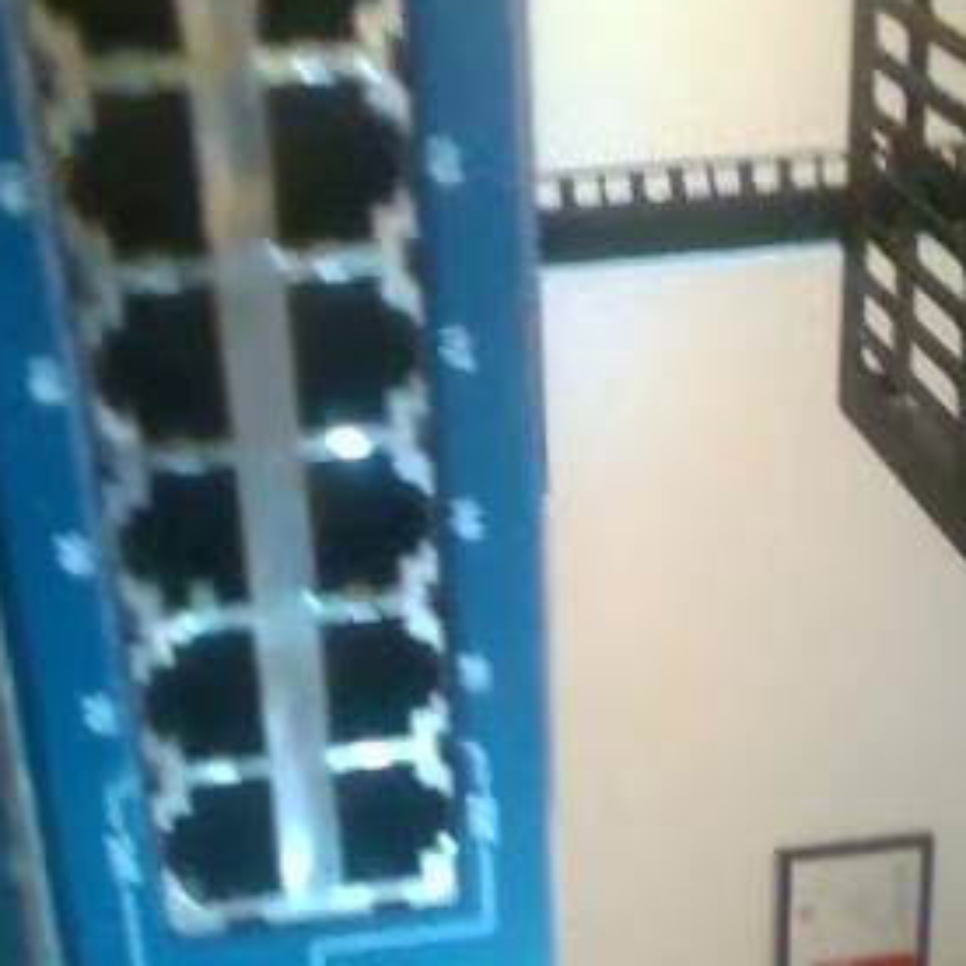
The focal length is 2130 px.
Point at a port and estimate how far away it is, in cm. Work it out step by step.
Pixel: (334, 148)
Endpoints: (332, 85), (344, 242)
Span in the image = sqrt((344 - 332)^2 + (242 - 85)^2) = 157 px
True span ≈ 1.1 cm
Distance = focal length * true span / span in the image = 2130 * 1.1 / 157 = 14.9 cm
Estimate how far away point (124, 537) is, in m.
0.166
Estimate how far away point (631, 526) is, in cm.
286.4
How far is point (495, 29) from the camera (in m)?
0.153
